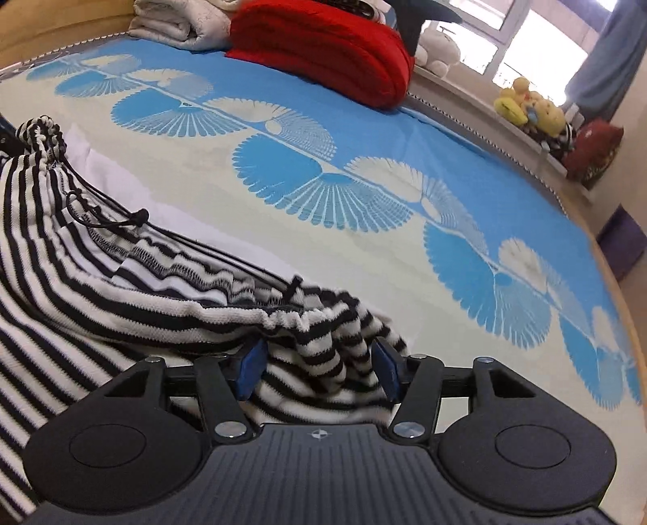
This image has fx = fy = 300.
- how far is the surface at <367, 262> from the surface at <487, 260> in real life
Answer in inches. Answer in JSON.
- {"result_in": 9.1}
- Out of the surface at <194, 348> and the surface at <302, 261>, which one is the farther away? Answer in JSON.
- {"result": "surface at <302, 261>"}
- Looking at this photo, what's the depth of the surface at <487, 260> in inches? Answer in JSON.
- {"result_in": 16.7}
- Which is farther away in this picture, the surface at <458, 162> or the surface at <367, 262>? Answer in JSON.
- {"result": "surface at <458, 162>"}
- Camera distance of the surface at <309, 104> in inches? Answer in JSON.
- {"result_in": 25.0}
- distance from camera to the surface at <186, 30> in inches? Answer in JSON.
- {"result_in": 28.4}
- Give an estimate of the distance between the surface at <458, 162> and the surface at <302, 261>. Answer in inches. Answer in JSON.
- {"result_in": 24.5}
